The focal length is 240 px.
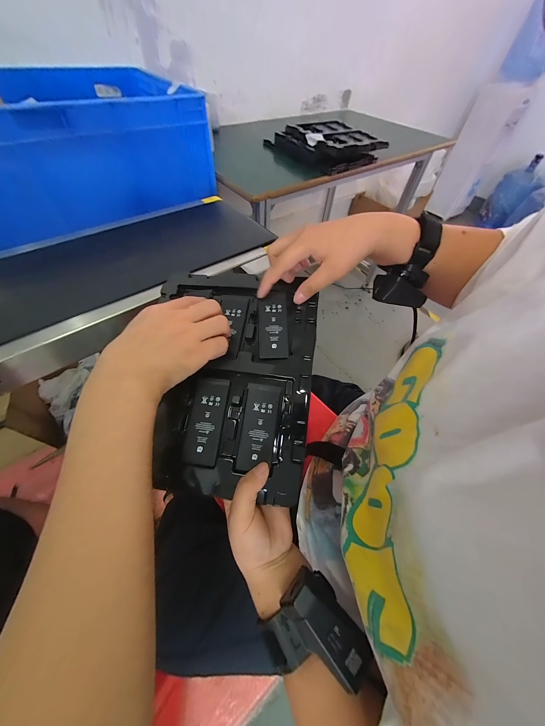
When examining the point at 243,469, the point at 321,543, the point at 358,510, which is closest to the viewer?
the point at 358,510

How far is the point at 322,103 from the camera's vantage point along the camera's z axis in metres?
1.127

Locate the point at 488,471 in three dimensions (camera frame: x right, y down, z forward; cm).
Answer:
(12.2, 6.2, 13.4)

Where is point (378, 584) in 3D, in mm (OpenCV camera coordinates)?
(71, 150, 160)

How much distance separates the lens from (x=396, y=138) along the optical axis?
3.487 feet

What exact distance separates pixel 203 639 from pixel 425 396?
0.401 metres

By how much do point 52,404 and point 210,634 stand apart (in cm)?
73.5

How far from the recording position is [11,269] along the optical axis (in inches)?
15.32

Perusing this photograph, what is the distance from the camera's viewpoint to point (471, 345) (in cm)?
17.8

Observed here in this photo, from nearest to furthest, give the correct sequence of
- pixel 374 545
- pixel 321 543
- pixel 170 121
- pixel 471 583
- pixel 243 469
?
pixel 471 583
pixel 374 545
pixel 243 469
pixel 321 543
pixel 170 121

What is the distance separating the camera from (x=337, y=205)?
1.726 metres

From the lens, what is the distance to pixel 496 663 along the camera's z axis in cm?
9.6

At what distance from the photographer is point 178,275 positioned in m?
0.344

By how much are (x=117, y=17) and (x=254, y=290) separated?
996 mm

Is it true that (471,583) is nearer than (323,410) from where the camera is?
Yes

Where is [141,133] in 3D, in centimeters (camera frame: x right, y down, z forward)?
(-27.4, -47.9, 49.4)

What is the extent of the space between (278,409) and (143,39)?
1.151 metres

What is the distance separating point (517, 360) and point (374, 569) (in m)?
0.173

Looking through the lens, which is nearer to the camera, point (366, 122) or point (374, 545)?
point (374, 545)

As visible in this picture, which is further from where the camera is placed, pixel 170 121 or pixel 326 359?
pixel 326 359

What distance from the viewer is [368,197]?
171.8cm

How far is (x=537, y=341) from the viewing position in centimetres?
14.5

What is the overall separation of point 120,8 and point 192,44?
1.221ft
